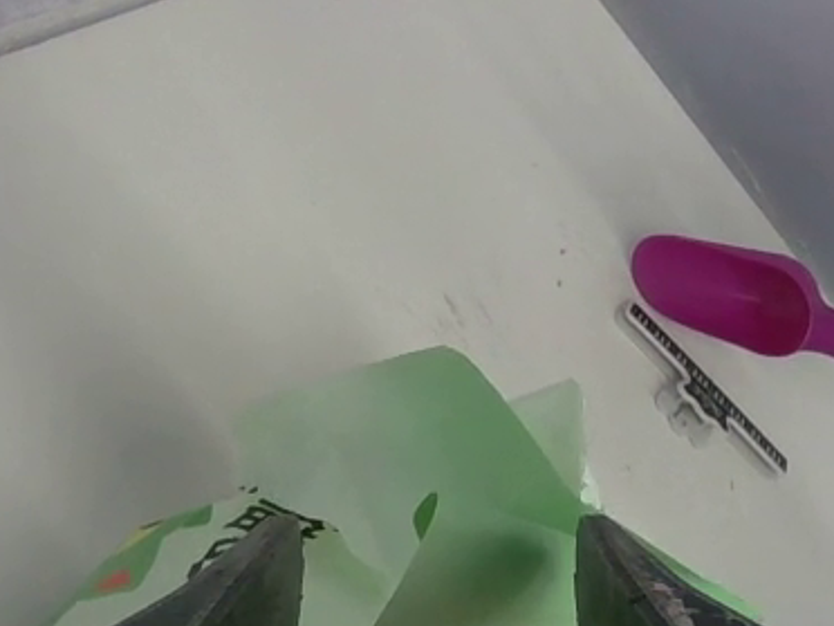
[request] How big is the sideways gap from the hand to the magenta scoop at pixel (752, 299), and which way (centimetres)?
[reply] 19.3 right
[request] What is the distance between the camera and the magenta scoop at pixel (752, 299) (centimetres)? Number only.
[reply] 54.1
